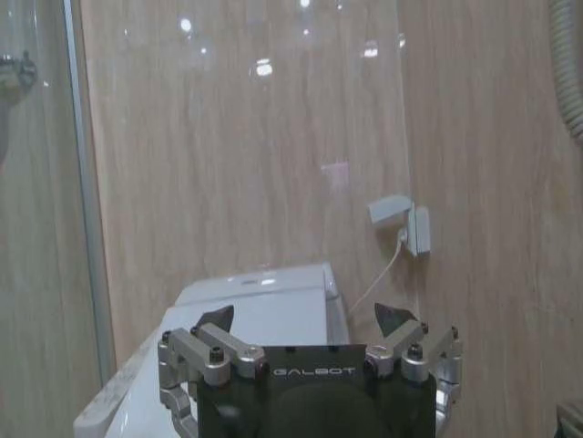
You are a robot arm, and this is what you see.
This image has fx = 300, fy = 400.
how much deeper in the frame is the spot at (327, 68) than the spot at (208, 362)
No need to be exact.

That's about 85 cm.

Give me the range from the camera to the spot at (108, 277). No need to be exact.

104 cm.

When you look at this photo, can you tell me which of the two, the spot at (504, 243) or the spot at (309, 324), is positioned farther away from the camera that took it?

Looks like the spot at (309, 324).

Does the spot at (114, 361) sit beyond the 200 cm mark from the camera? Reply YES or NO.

NO

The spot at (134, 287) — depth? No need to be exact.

About 103 cm.

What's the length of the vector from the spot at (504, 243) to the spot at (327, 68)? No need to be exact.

Approximately 67 cm.

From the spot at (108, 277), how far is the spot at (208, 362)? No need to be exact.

My estimate is 112 cm.

